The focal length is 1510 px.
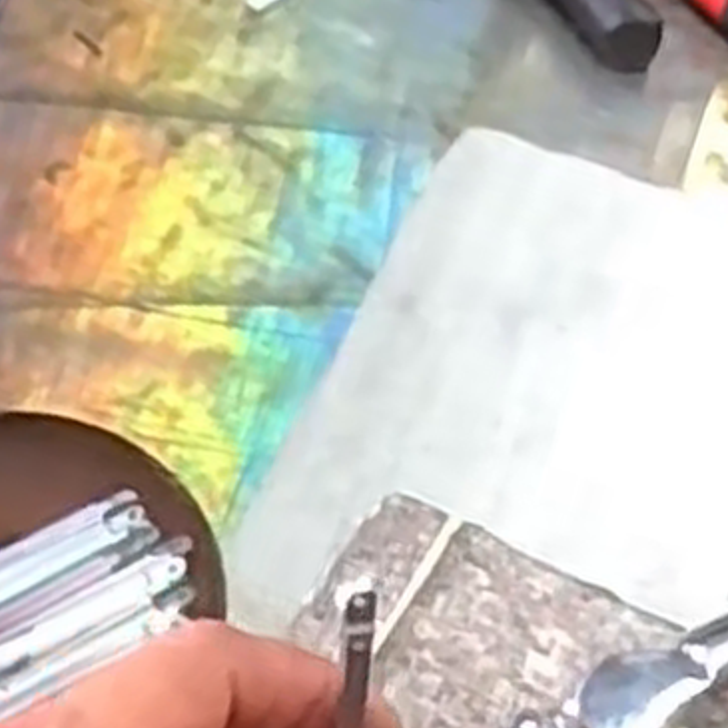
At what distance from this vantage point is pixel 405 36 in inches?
19.71

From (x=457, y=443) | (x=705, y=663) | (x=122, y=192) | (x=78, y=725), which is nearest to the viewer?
(x=78, y=725)

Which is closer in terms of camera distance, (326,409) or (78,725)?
(78,725)

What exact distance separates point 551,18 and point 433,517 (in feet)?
0.746

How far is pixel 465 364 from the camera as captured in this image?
0.429 m

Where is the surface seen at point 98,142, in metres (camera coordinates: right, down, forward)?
(-0.082, -0.068, 0.483)

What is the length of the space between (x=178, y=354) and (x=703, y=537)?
0.158m

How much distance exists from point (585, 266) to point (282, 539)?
0.124 meters

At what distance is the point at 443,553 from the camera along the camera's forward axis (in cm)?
33.2

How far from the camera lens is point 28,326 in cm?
44.9

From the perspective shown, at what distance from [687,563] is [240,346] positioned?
14.2 cm

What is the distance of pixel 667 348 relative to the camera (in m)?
0.424

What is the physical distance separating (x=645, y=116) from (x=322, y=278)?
0.121 metres

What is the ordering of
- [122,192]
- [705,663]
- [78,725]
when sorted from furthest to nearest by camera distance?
[122,192] → [705,663] → [78,725]

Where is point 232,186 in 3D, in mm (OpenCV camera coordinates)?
(-40, -54, 468)

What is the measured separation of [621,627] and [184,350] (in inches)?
6.76

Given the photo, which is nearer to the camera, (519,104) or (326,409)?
(326,409)

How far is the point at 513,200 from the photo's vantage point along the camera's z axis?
1.516 ft

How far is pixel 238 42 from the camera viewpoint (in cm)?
50.4

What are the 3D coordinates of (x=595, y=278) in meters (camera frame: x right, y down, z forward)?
(0.068, -0.025, 0.442)

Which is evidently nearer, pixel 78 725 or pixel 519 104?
pixel 78 725

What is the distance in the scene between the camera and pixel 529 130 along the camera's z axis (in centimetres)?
48.2

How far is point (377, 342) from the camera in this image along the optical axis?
1.421 ft
